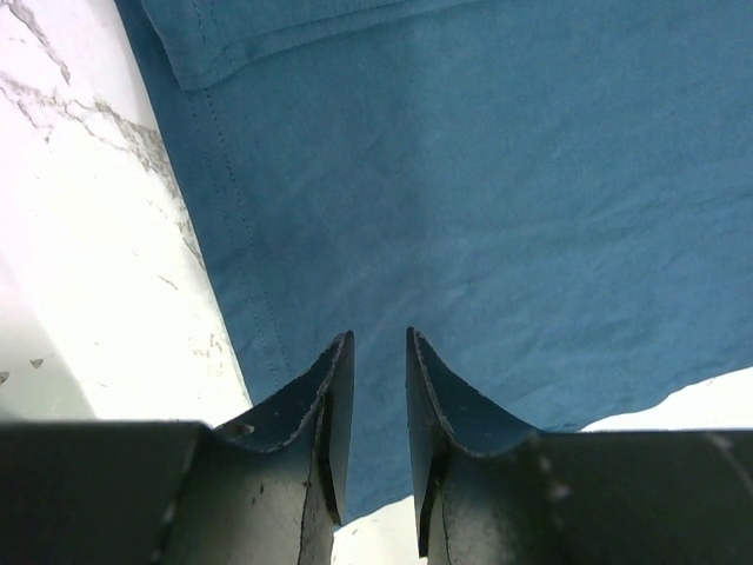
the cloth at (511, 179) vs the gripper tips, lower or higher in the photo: higher
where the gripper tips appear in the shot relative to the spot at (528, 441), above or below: above
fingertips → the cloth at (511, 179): 3.7 inches
